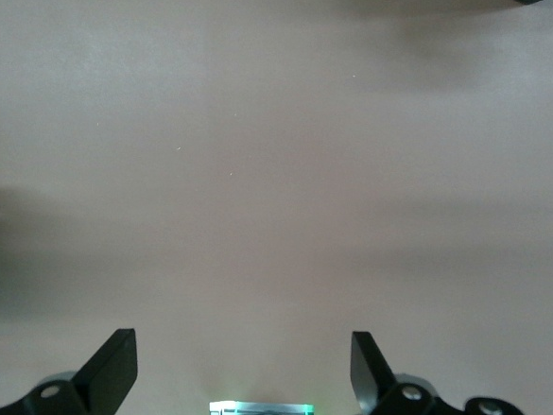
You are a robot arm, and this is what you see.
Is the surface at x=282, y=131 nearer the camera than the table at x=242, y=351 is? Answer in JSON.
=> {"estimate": true}
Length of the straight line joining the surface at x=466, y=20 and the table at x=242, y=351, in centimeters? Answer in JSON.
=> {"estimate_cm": 62.8}
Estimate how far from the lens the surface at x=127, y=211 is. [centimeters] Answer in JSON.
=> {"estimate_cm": 59.3}
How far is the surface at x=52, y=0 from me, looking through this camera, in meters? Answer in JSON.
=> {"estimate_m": 0.517}
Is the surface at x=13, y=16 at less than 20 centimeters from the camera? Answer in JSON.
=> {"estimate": false}
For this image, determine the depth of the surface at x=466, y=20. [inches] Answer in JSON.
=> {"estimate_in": 20.0}
